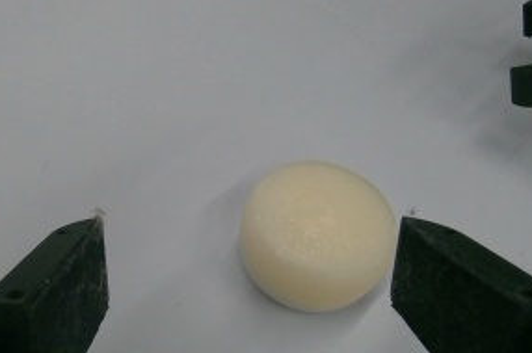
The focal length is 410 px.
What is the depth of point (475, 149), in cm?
24.4
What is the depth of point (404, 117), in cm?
25.8
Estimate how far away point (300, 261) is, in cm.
15.8
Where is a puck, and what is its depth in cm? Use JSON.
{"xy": [317, 236], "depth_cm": 16.1}
